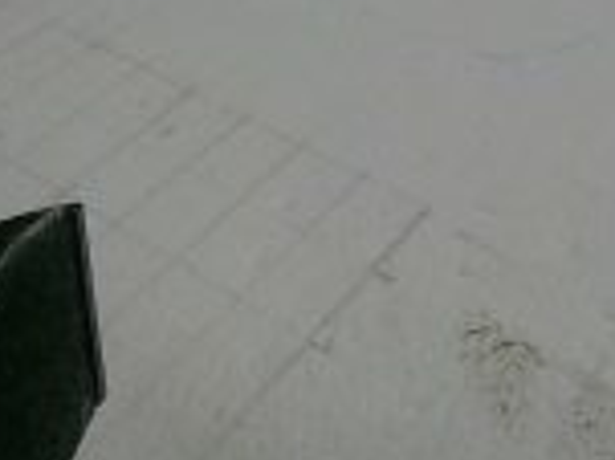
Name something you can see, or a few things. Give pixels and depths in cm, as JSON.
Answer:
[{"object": "mat", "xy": [437, 30], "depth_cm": 26.4}]

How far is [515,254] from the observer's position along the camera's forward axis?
0.670ft

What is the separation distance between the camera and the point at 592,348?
18.6 cm

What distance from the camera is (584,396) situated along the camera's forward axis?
17.8cm

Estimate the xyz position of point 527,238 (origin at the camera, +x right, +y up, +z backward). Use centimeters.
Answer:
(5.3, -0.2, -20.7)

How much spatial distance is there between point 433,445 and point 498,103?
0.107 meters

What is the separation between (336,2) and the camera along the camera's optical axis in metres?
0.278

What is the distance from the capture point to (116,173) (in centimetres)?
23.0

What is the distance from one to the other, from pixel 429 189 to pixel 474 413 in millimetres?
64

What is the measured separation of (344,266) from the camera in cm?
20.5

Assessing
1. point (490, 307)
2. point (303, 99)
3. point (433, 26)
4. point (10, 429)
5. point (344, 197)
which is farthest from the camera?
point (433, 26)

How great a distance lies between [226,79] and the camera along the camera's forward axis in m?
0.254

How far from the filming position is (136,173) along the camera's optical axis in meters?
0.229

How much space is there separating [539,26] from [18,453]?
0.222 m

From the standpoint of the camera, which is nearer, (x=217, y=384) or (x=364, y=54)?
(x=217, y=384)

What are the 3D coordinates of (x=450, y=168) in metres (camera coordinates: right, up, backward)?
(0.037, 0.016, -0.225)

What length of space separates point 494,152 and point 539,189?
1.7 centimetres

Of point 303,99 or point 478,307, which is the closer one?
point 478,307
